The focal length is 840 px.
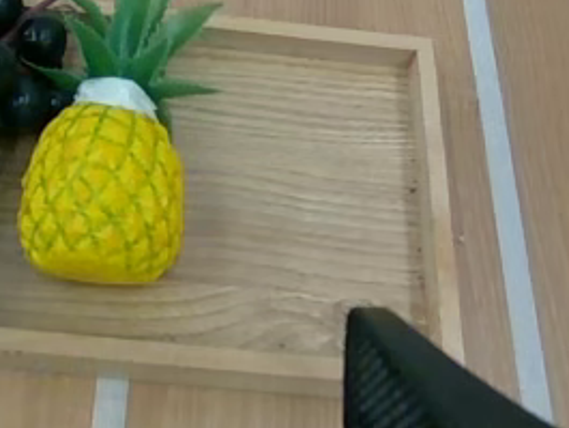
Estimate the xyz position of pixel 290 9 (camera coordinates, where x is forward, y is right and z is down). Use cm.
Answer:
(40.7, 0.3, -10.1)

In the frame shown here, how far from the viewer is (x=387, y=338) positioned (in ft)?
0.349

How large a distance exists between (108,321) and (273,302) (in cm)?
6.5

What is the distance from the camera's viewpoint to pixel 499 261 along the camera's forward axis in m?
0.369

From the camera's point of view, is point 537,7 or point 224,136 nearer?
point 224,136

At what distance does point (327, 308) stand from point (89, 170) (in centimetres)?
11.3

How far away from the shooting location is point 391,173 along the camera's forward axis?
0.367 m

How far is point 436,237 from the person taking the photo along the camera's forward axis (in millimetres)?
341

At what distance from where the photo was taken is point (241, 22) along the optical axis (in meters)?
0.370

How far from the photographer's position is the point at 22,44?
1.055 ft

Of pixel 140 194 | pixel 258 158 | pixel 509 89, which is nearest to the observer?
pixel 140 194

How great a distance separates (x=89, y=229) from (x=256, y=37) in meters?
0.138

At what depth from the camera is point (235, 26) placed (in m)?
0.368

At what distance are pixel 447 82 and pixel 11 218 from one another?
0.213 meters

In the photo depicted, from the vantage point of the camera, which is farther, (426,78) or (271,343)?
(426,78)

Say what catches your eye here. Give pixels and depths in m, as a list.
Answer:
- wooden tray (310, 177): 0.360 m
- pineapple (99, 198): 0.278 m

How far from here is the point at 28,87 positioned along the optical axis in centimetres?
31.5

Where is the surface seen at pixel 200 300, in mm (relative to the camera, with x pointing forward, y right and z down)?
(329, -33, 33)
